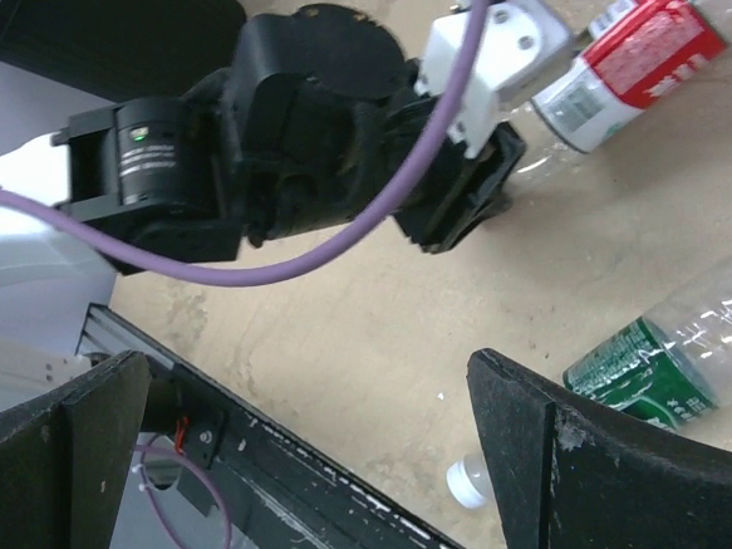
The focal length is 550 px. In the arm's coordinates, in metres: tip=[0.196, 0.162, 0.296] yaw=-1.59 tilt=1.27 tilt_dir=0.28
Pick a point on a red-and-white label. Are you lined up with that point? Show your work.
Red-and-white label: at (659, 43)
Spot straight below the gripper: (613, 404)
Gap right in the image ≈ 0.072 m
Gap up in the image ≈ 0.179 m
Image right, in the arm's axes = (cos(yaw), sin(yaw)) = (cos(-1.59), sin(-1.59)) = (-0.019, -1.000)
Image up, in the arm's axes = (-sin(yaw), cos(yaw)) = (1.000, -0.019)
Move = gap right × image right + gap up × image up = 0.072 × (-0.019, -1.000) + 0.179 × (1.000, -0.019) = (0.178, -0.075) m
Target = tip + move = (0.196, 0.162) + (0.178, -0.075) = (0.374, 0.087) m
Distance to move = √(0.178² + (-0.075)²) = 0.193 m
Lined up (within 0.02 m)? 0.193 ≥ 0.02, so no
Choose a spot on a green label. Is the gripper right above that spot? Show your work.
Green label: at (625, 375)
Spot straight below the gripper: (613, 404)
Gap right in the image ≈ 0.025 m
Gap up in the image ≈ 0.011 m
Image right, in the arm's axes = (cos(yaw), sin(yaw)) = (cos(-1.59), sin(-1.59)) = (-0.019, -1.000)
Image up, in the arm's axes = (-sin(yaw), cos(yaw)) = (1.000, -0.019)
Move = gap right × image right + gap up × image up = 0.025 × (-0.019, -1.000) + 0.011 × (1.000, -0.019) = (0.011, -0.025) m
Target = tip + move = (0.196, 0.162) + (0.011, -0.025) = (0.207, 0.137) m
Distance to move = √(0.011² + (-0.025)²) = 0.027 m
Lined up (within 0.02 m)? 0.027 ≥ 0.02, so no
